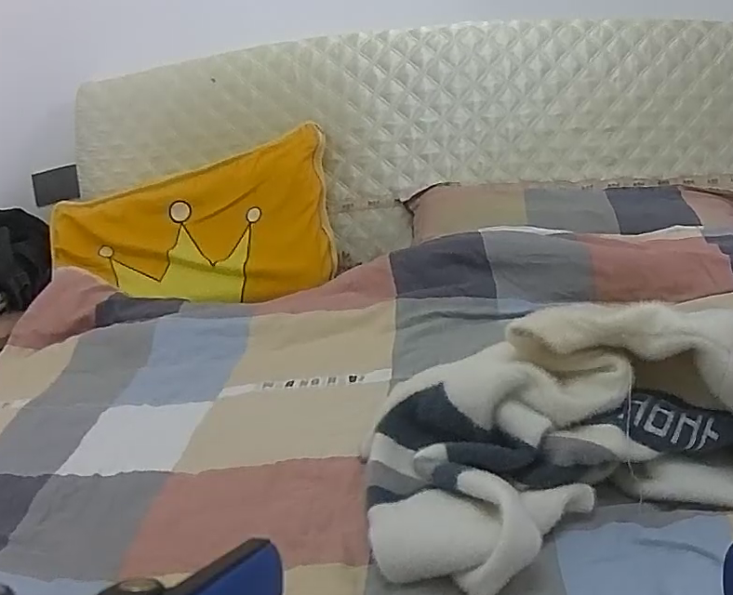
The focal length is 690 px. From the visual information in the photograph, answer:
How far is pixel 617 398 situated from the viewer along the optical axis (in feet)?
1.874

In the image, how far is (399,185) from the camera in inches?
56.67

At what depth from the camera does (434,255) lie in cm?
117.4

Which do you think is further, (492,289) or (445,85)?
(445,85)

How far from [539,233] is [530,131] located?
1.128 ft

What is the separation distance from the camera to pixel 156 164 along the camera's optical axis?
1.499 m

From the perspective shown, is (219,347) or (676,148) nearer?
(219,347)

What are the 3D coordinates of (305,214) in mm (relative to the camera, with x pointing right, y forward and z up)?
(-124, 1368, 166)

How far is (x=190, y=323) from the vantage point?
3.777 ft

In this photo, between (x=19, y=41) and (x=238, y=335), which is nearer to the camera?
(x=238, y=335)

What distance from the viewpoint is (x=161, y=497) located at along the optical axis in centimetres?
69.6

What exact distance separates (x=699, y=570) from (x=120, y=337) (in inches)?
38.38

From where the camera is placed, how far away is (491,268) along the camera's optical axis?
112.4cm

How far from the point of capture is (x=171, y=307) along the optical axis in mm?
1226

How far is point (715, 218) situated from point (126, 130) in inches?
51.10

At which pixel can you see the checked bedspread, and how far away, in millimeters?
[270,493], 672 millimeters

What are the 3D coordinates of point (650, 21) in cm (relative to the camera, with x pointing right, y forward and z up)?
(57.4, 130.4, 60.9)

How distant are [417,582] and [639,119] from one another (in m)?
1.162
